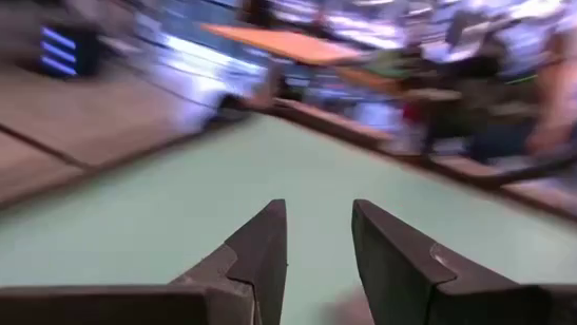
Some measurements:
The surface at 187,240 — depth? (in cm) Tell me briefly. 34 cm from the camera.
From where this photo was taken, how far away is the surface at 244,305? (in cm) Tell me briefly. Roughly 5 cm.
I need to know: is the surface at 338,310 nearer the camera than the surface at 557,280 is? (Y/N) Y.
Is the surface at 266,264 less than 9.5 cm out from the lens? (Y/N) Y.
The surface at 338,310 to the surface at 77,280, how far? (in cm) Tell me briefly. Somewhere around 22 cm.
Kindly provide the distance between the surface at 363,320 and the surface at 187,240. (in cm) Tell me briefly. Around 18 cm.
